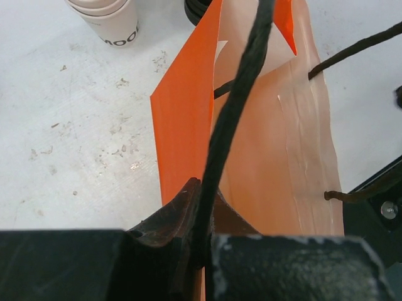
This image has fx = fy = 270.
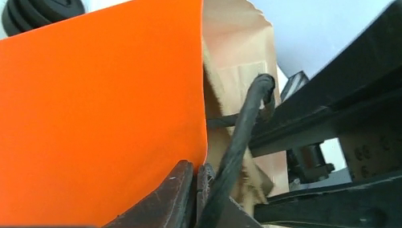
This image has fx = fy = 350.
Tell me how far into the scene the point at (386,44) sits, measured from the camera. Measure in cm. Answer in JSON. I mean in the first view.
{"estimate_cm": 46.6}
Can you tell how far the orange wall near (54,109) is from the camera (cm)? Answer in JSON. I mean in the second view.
{"estimate_cm": 17.8}
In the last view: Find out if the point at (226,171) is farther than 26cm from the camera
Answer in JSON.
{"estimate": false}
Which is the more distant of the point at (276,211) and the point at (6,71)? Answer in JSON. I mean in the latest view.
{"estimate": "point at (6,71)"}
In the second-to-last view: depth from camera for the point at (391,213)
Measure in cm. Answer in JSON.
{"estimate_cm": 43.3}
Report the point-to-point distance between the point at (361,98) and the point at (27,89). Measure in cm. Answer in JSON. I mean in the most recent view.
{"estimate_cm": 16.3}
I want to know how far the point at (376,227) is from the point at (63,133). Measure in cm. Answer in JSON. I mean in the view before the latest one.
{"estimate_cm": 53.0}
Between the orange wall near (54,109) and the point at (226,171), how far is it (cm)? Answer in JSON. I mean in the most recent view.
{"estimate_cm": 10.7}
